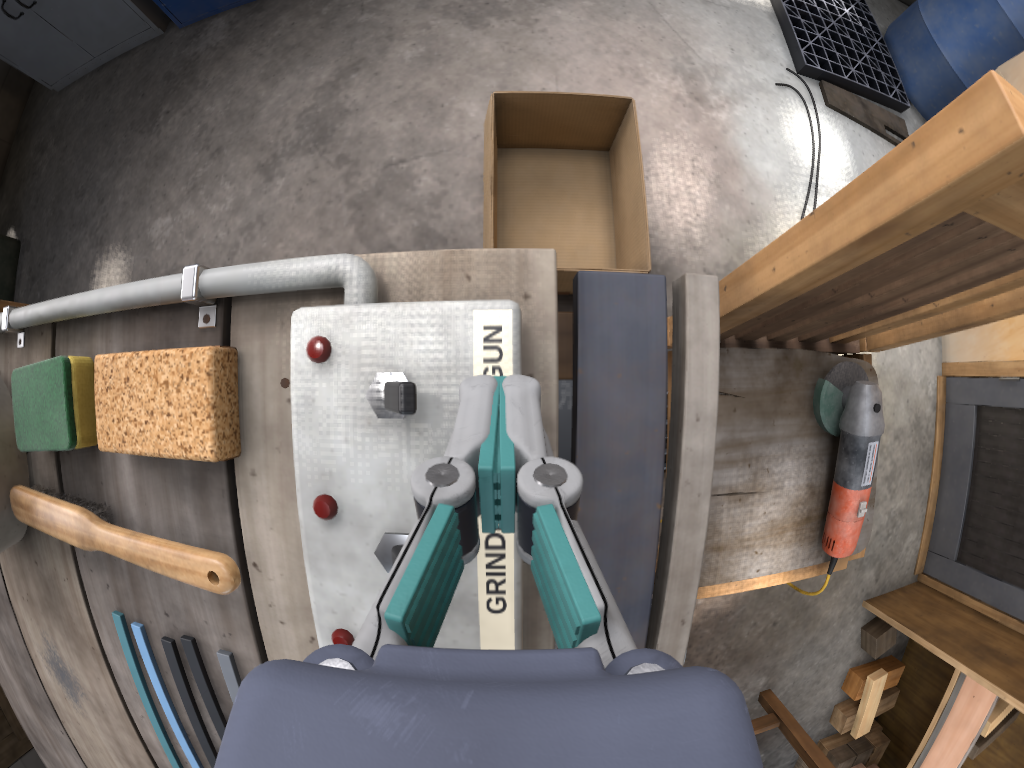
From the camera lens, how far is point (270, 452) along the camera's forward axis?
0.755 ft

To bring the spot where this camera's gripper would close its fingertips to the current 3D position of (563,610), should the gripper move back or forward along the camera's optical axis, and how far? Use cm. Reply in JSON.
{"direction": "back", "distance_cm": 5.7}

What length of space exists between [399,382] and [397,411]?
0.01 metres

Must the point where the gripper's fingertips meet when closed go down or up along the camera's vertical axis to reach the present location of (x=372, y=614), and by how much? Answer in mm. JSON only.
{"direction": "down", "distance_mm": 29}

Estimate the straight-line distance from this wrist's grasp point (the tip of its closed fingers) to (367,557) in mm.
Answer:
102

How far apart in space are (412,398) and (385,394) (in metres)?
0.02

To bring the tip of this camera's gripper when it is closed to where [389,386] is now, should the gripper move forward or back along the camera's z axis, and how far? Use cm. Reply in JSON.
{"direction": "forward", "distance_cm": 3.3}

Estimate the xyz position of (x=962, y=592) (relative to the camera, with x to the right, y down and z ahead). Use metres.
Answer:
(1.431, 0.662, 0.803)

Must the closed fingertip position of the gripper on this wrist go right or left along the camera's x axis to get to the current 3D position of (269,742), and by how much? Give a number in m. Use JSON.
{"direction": "left", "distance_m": 0.025}

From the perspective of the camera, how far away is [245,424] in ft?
0.75

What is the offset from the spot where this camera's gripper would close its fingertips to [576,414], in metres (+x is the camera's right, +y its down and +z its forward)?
(0.039, 0.002, 0.106)

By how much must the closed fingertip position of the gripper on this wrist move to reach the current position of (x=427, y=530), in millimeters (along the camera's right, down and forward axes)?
(-13, 15, -49)

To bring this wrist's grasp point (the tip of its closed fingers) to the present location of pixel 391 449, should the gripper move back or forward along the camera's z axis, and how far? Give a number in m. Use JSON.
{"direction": "forward", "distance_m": 0.050}

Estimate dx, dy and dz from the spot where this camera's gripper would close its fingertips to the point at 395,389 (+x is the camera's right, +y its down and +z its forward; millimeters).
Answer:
(-38, -13, 24)

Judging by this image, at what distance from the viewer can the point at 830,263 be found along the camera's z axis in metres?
0.23

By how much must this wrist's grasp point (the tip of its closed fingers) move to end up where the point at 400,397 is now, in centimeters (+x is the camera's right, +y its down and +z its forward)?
(-3.6, -1.0, 2.0)

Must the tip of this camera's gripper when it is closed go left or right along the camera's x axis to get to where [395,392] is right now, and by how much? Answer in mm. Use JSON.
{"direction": "left", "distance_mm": 38}

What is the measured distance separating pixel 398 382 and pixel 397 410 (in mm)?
10

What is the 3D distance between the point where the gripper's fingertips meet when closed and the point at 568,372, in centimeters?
13.1

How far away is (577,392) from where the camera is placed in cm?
24.1
